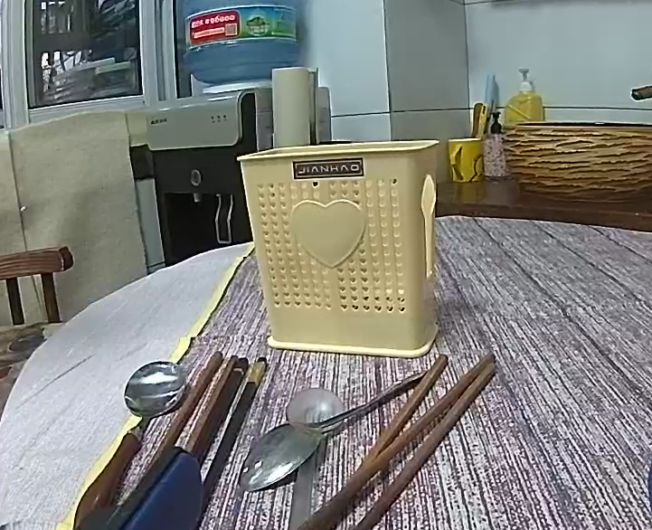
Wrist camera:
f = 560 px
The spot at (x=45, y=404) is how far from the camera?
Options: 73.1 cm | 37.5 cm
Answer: 37.5 cm
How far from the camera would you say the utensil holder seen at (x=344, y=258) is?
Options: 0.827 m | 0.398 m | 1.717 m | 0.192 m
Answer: 0.398 m
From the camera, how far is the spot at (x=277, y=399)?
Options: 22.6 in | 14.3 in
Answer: 14.3 in
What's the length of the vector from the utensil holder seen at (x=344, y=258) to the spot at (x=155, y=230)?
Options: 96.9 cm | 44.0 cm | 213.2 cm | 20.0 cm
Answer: 96.9 cm
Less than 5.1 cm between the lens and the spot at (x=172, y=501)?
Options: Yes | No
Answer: No
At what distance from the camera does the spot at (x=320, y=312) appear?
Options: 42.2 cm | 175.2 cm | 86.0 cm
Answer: 42.2 cm
